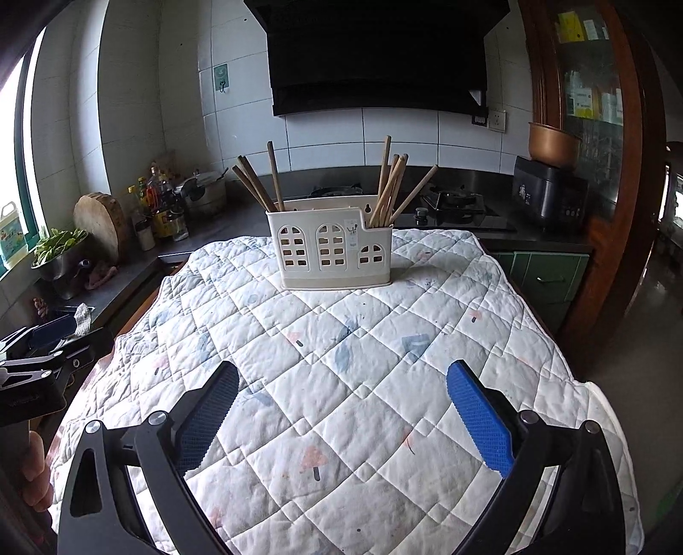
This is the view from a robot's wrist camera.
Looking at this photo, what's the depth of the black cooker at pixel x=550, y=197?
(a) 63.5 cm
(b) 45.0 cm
a
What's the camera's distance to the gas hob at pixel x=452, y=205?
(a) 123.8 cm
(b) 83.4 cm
b
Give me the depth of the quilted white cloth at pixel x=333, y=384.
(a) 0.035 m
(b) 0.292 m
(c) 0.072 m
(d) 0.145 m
b
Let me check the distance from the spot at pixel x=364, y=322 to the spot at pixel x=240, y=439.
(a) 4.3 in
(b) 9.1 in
b
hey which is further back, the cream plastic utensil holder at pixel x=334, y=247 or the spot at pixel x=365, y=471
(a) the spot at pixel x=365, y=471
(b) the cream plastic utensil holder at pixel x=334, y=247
b
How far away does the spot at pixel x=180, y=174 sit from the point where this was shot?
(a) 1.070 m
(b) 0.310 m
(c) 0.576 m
a
